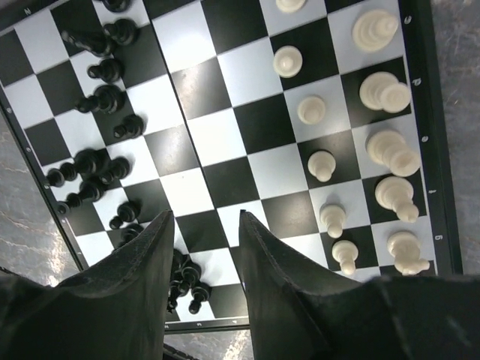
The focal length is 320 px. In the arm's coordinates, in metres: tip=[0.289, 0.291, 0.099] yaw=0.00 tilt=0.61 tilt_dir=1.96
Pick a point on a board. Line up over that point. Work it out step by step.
Board: pixel (223, 149)
Where the gripper would land: (234, 174)
Gap right in the image ≈ -0.007 m
Gap up in the image ≈ 0.016 m
Image right, in the arm's axes = (cos(yaw), sin(yaw)) = (cos(0.00), sin(0.00)) = (1.000, 0.000)
Image up, in the arm's axes = (-sin(yaw), cos(yaw)) = (0.000, 1.000)
Move = gap right × image right + gap up × image up = -0.007 × (1.000, 0.000) + 0.016 × (0.000, 1.000) = (-0.007, 0.016) m
Target = tip + move = (0.289, 0.291) + (-0.007, 0.016) = (0.282, 0.307) m
Distance to move = √((-0.007)² + 0.016²) = 0.017 m
Already lined up (within 0.02 m)? 0.017 < 0.02, so yes
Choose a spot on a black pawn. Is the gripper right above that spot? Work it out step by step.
Black pawn: pixel (106, 71)
Where the gripper would land: (234, 174)
Gap right in the image ≈ -0.079 m
Gap up in the image ≈ 0.066 m
Image right, in the arm's axes = (cos(yaw), sin(yaw)) = (cos(0.00), sin(0.00)) = (1.000, 0.000)
Image up, in the arm's axes = (-sin(yaw), cos(yaw)) = (0.000, 1.000)
Move = gap right × image right + gap up × image up = -0.079 × (1.000, 0.000) + 0.066 × (0.000, 1.000) = (-0.079, 0.066) m
Target = tip + move = (0.289, 0.291) + (-0.079, 0.066) = (0.210, 0.357) m
Distance to move = √((-0.079)² + 0.066²) = 0.103 m
Lined up (within 0.02 m)? 0.103 ≥ 0.02, so no
